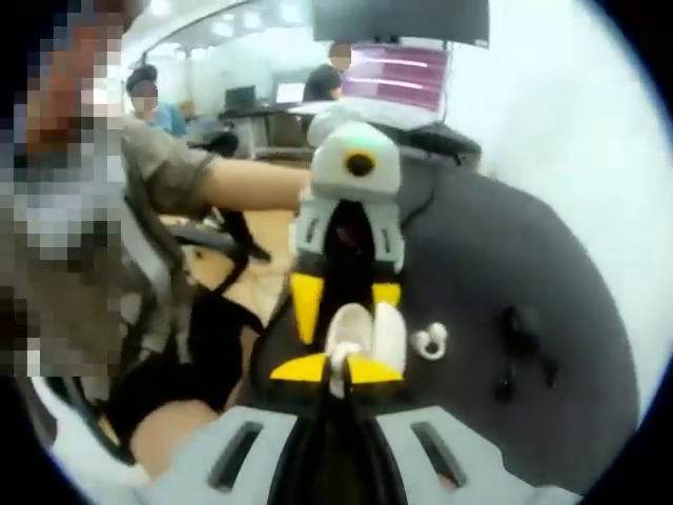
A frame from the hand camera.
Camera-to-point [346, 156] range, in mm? 148
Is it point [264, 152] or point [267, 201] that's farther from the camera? point [264, 152]
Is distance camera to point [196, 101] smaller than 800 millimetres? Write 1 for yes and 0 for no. 0
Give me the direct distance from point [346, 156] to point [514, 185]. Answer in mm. 967
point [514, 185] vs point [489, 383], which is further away point [514, 185]
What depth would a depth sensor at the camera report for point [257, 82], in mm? 1828
